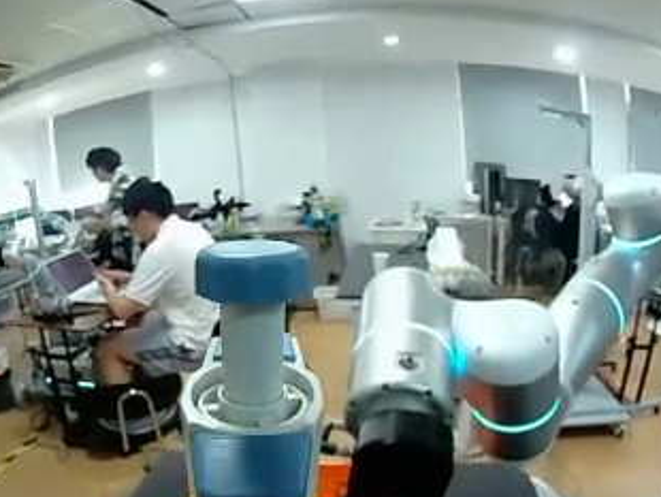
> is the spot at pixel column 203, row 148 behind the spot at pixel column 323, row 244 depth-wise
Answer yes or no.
Yes.
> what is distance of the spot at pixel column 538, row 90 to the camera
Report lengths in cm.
~500 centimetres.
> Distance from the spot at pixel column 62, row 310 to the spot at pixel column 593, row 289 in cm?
~210 centimetres.
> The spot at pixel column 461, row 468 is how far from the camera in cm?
~71 centimetres.
